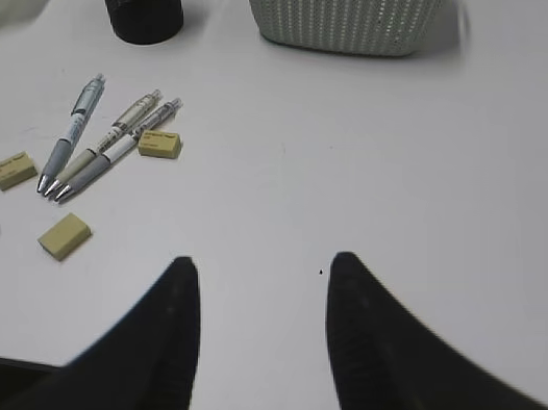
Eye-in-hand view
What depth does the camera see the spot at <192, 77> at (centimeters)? 49.1cm
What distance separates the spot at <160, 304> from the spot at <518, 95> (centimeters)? 47.1cm
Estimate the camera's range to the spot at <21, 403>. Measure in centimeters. 6.6cm
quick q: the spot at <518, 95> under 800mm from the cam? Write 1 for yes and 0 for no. 1
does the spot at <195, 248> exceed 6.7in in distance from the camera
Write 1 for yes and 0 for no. 1
